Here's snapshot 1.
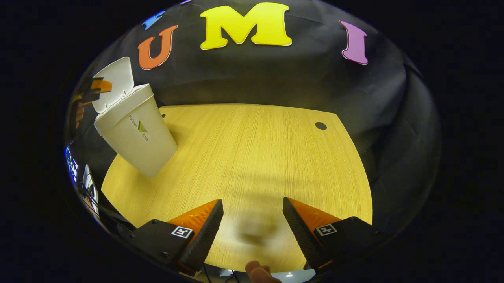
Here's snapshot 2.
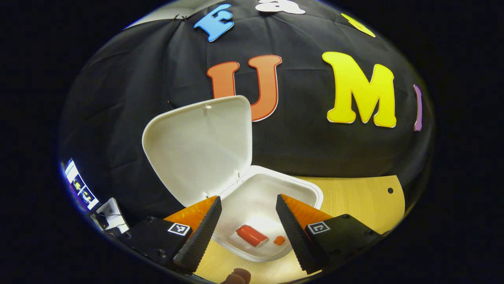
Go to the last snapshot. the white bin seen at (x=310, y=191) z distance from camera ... 20.9 cm
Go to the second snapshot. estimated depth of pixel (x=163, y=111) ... 53.7 cm
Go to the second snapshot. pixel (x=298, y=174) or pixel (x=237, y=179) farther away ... pixel (x=298, y=174)
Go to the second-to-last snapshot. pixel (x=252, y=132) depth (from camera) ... 46.2 cm
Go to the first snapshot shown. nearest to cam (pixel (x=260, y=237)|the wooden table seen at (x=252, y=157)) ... pixel (x=260, y=237)
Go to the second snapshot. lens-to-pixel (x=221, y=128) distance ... 18.6 cm
